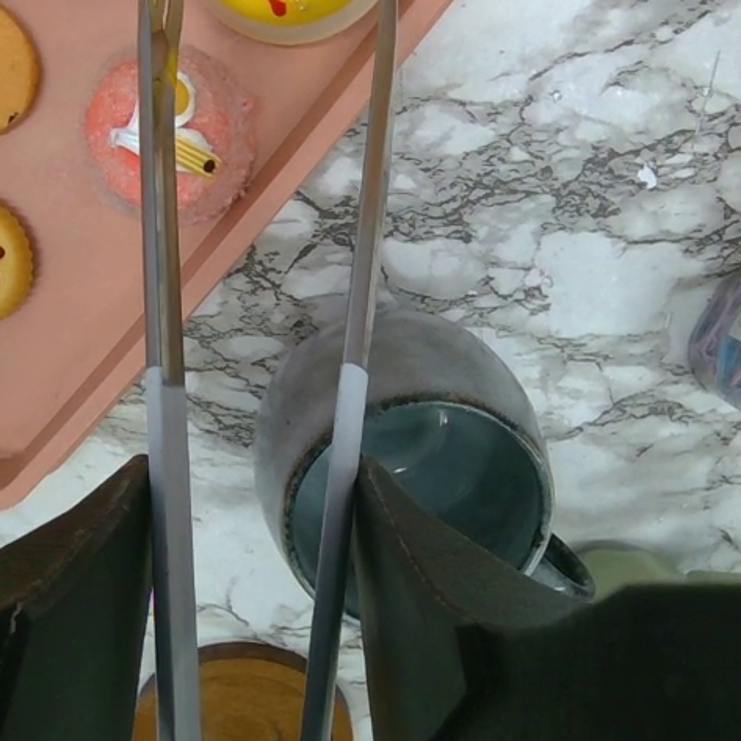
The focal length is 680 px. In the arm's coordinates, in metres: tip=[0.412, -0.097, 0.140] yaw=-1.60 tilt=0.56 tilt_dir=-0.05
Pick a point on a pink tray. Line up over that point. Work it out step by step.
Pink tray: pixel (21, 387)
Going straight down, the gripper lands at: (262, 336)
Gap right in the picture ≈ -0.090 m
Gap up in the picture ≈ -0.015 m
Picture right, in the arm's axes = (cos(yaw), sin(yaw)) = (cos(-1.60), sin(-1.60)) = (-0.029, -1.000)
Picture up, in the arm's axes = (-sin(yaw), cos(yaw)) = (1.000, -0.029)
Move = gap right · picture right + gap up · picture up = -0.090 · (-0.029, -1.000) + (-0.015) · (1.000, -0.029) = (-0.012, 0.090) m
Goal = tip + move = (0.412, -0.097) + (-0.012, 0.090) = (0.400, -0.007) m
Length of the move = √((-0.012)² + 0.090²) = 0.091 m
Lined up before moving (within 0.02 m)? 0.091 ≥ 0.02, so no
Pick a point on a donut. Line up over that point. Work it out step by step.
Donut: pixel (215, 105)
Going straight down, the gripper lands at: (262, 336)
Gap right in the picture ≈ -0.012 m
Gap up in the picture ≈ 0.080 m
Picture right, in the arm's axes = (cos(yaw), sin(yaw)) = (cos(-1.60), sin(-1.60)) = (-0.029, -1.000)
Picture up, in the arm's axes = (-sin(yaw), cos(yaw)) = (1.000, -0.029)
Move = gap right · picture right + gap up · picture up = -0.012 · (-0.029, -1.000) + 0.080 · (1.000, -0.029) = (0.080, 0.010) m
Goal = tip + move = (0.412, -0.097) + (0.080, 0.010) = (0.492, -0.087) m
Length of the move = √(0.080² + 0.010²) = 0.081 m
Lined up before moving (within 0.02 m)? 0.081 ≥ 0.02, so no
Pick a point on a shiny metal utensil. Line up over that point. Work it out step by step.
Shiny metal utensil: pixel (155, 176)
Going straight down, the gripper lands at: (262, 336)
Gap right in the picture ≈ -0.019 m
Gap up in the picture ≈ 0.061 m
Picture right, in the arm's axes = (cos(yaw), sin(yaw)) = (cos(-1.60), sin(-1.60)) = (-0.029, -1.000)
Picture up, in the arm's axes = (-sin(yaw), cos(yaw)) = (1.000, -0.029)
Move = gap right · picture right + gap up · picture up = -0.019 · (-0.029, -1.000) + 0.061 · (1.000, -0.029) = (0.062, 0.017) m
Goal = tip + move = (0.412, -0.097) + (0.062, 0.017) = (0.474, -0.080) m
Length of the move = √(0.062² + 0.017²) = 0.064 m
Lined up before moving (within 0.02 m)? 0.064 ≥ 0.02, so no
